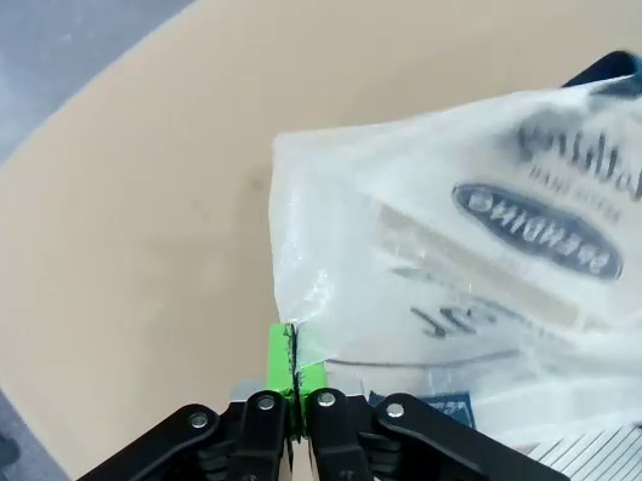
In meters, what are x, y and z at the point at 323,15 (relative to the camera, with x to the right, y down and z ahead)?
(0.003, -0.217, 0.386)

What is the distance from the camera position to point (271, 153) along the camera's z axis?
38.7 centimetres

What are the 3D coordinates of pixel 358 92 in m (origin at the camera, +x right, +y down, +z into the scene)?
(0.035, -0.137, 0.390)

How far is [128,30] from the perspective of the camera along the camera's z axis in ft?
4.005

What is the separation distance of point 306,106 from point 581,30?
0.333 meters

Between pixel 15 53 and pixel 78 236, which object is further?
pixel 15 53

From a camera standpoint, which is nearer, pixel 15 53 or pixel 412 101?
pixel 412 101

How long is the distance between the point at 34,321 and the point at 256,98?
1.046ft

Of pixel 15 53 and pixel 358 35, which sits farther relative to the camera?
pixel 15 53

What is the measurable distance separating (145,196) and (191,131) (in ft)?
0.243

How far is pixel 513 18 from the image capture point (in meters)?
0.395

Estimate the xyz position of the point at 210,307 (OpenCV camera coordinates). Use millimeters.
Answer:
(-101, 61, 390)

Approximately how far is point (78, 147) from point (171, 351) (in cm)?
21.9

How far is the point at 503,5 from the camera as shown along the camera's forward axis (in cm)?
39.4

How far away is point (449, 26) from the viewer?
39.2cm

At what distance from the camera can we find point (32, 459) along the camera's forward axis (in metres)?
1.261

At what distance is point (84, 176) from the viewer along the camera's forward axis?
37.9cm

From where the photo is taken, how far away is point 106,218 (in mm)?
382

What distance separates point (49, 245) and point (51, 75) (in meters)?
1.192

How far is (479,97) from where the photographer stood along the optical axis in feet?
1.298

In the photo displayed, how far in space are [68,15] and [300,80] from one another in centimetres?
134.9
